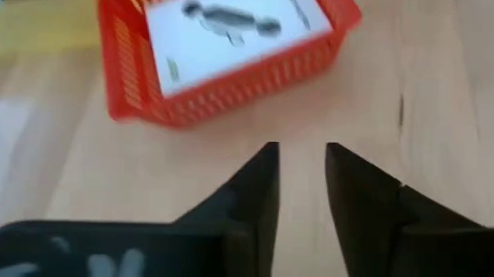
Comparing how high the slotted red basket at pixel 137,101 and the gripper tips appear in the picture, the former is higher.
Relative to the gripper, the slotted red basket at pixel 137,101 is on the left.
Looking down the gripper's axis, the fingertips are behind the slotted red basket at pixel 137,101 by 4 in.
